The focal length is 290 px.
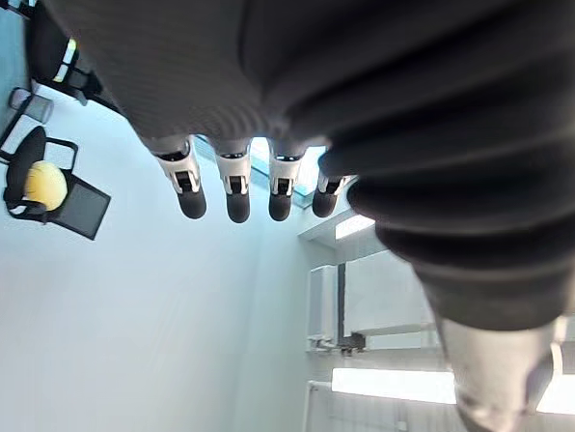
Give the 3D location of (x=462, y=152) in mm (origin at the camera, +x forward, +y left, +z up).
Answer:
(55, -33, 12)

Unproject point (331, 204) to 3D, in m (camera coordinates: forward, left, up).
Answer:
(0.176, -0.027, 0.007)

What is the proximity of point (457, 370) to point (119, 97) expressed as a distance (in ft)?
0.437

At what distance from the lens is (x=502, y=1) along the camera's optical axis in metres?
0.044

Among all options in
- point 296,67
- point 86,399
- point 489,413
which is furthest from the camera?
point 86,399

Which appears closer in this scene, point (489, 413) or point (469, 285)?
point (469, 285)

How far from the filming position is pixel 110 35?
6.3 centimetres

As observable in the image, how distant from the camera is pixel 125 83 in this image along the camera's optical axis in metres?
0.076

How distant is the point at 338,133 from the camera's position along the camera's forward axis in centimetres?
6.7

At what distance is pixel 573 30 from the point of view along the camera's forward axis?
4.7 cm

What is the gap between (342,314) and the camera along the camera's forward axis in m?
2.130

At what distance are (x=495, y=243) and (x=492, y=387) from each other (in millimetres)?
55

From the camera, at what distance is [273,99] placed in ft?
0.232

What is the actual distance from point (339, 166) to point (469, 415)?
0.369 ft

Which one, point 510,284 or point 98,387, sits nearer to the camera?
point 510,284

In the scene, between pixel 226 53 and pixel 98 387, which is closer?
pixel 226 53

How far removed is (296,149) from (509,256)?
0.077m

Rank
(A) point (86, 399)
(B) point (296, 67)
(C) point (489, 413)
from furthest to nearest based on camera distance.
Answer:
(A) point (86, 399) → (C) point (489, 413) → (B) point (296, 67)

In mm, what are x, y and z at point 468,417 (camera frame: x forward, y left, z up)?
(112, -71, -79)

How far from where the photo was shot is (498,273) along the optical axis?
7.2 cm

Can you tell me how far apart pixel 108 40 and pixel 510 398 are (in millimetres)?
150

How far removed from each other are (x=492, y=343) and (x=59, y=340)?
2456 millimetres

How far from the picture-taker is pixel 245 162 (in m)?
0.135
